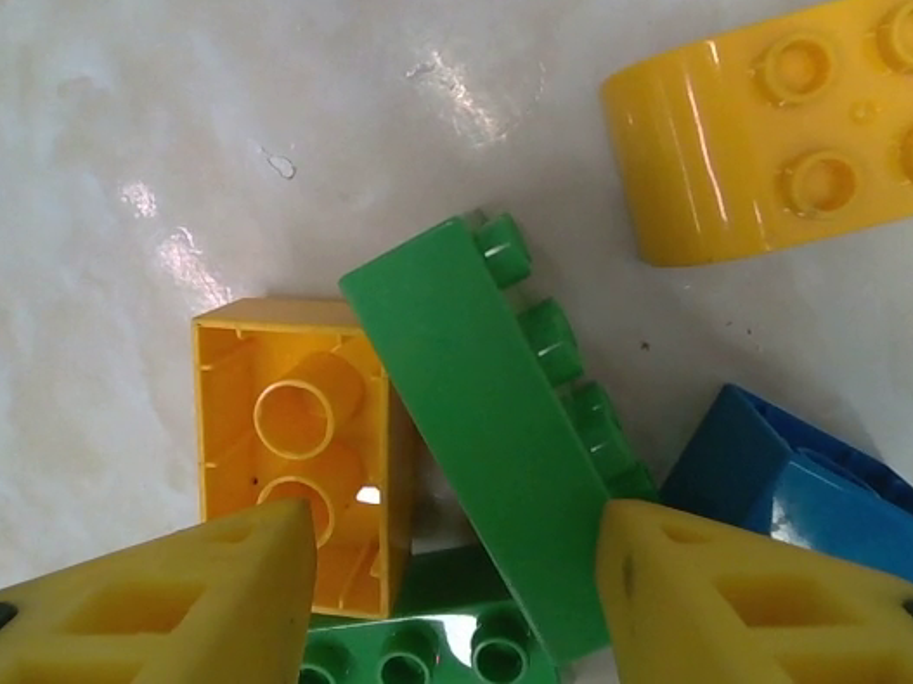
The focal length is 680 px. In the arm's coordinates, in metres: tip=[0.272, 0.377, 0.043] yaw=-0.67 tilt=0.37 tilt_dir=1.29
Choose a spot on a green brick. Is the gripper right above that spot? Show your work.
Green brick: pixel (529, 445)
Spot straight below the gripper: (463, 528)
Error right in the picture ≈ 0.008 m
Error up in the picture ≈ 0.012 m
Picture right, in the arm's axes = (cos(yaw), sin(yaw)) = (cos(-0.67), sin(-0.67)) = (0.784, -0.621)
Picture up, in the arm's axes = (-sin(yaw), cos(yaw)) = (0.621, 0.784)
Move = error right * picture right + error up * picture up = 0.008 * (0.784, -0.621) + 0.012 * (0.621, 0.784) = (0.014, 0.004) m
Target = tip + move = (0.272, 0.377) + (0.014, 0.004) = (0.286, 0.381) m
Length of the move = sqrt(0.014^2 + 0.004^2) = 0.015 m
Lined up (within 0.02 m)? 0.015 < 0.02, so yes
